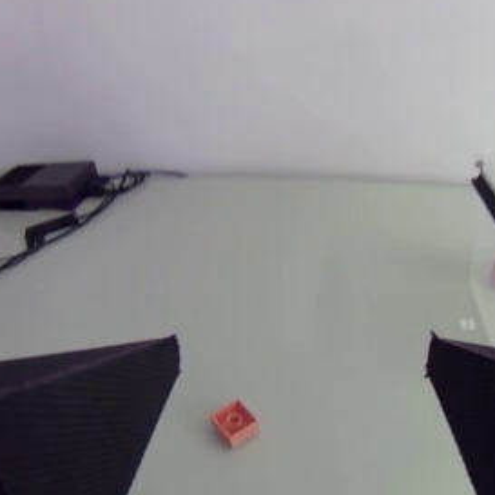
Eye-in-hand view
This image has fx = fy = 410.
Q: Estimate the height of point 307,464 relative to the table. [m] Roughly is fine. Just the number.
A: 0.00
